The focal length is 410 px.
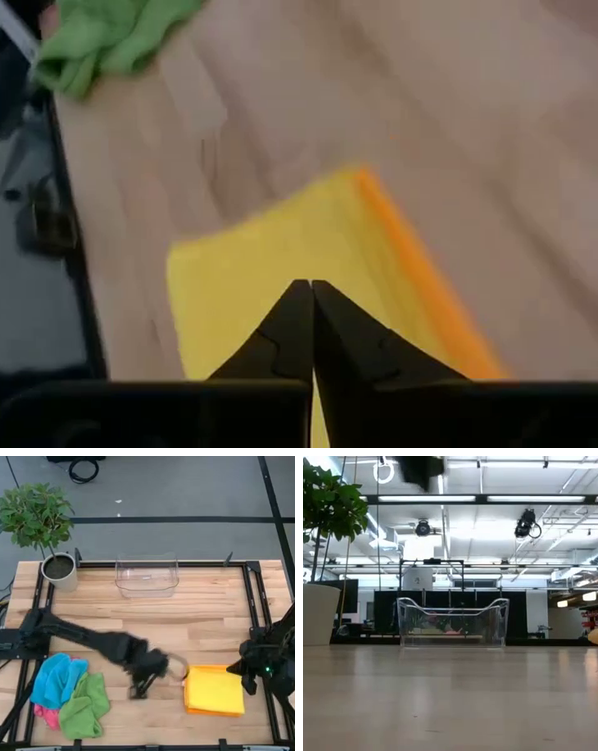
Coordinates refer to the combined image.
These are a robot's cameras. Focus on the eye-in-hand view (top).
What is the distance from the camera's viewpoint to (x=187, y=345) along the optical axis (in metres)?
0.305

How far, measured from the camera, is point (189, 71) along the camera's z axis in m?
0.424

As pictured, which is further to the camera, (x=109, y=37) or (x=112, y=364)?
(x=109, y=37)

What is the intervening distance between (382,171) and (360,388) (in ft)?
0.835

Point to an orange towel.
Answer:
(420,276)

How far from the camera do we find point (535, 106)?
28.3 cm

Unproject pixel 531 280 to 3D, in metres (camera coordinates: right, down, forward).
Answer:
(0.139, 0.034, 0.248)

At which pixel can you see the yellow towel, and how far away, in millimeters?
(255, 268), 309 millimeters

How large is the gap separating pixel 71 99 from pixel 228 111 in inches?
9.62

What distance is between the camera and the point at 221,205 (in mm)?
347

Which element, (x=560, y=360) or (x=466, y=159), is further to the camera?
(x=466, y=159)

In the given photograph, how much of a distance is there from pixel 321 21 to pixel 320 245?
0.728 feet

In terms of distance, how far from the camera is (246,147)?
14.19 inches

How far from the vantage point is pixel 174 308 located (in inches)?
12.57

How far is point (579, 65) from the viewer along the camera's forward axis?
282 millimetres

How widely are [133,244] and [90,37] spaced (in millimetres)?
277

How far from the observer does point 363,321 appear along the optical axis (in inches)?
3.20

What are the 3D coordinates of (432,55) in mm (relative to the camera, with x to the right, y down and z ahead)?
(106, -133, 325)

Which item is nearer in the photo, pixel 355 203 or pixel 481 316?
pixel 481 316
